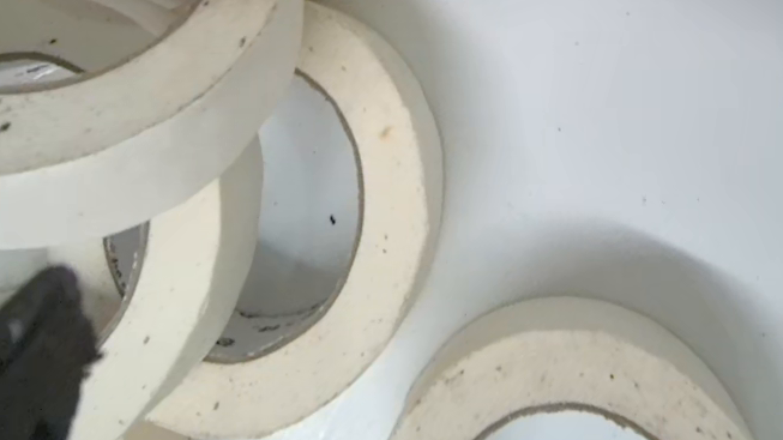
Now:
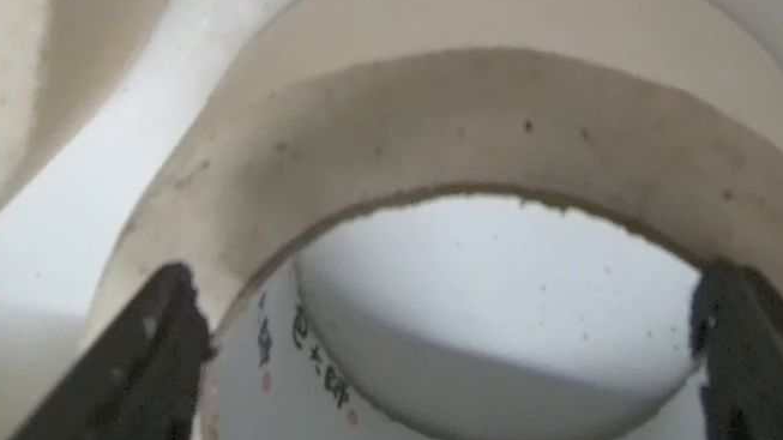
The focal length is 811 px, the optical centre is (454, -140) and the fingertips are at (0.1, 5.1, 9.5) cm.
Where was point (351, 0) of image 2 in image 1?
[529, 311]
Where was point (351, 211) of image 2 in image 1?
[532, 407]
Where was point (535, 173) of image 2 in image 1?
[612, 403]
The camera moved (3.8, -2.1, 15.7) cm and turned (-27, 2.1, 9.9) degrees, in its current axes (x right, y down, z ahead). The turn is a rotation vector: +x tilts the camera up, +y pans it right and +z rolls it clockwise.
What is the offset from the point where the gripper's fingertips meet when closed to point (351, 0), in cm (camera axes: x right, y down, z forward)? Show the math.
Match in image 1: (529, 311)
Lens distortion: small
Corrected for the turn = (529, 311) rotated by (27, -2.1, -9.9) degrees = (527, -124)
Shift in x = 527 - 351 = 176 px
Pixels from centre = 527 - 454 = 73 px
Depth = (focal length · move right - pixels from centre · move ahead) / shift = (811 · 3.8 - 73 · 15.7) / 176 = (3081.8 - 1146.1) / 176 = 1935.7 / 176 = 11.0 cm
Right of the camera = (x - centre x) · depth / focal length = (351 - 454) · 11.0 / 811 = -1.4 cm
Down from the camera = (y - centre y) · depth / focal length = (0 - (-140)) · 11.0 / 811 = 1.9 cm
From the fingertips = (right, down, depth) - fingertips = (-1.4, 1.9, 11.0) - (0.1, 5.1, 9.5) = (-1.5, -3.2, 1.5) cm
Between the fingers? no
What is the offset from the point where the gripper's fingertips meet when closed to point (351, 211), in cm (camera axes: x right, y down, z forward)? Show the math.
Match in image 1: (532, 407)
Lens distortion: small, but non-square pixels can throw off triangulation
Depth by eye ≈ 9.9 cm
Right of the camera ≈ -1.3 cm
Down from the camera ≈ 4.0 cm
From the fingertips = (right, down, depth) - fingertips = (-1.3, 4.0, 9.9) - (0.1, 5.1, 9.5) = (-1.4, -1.1, 0.4) cm
Between the fingers? maybe
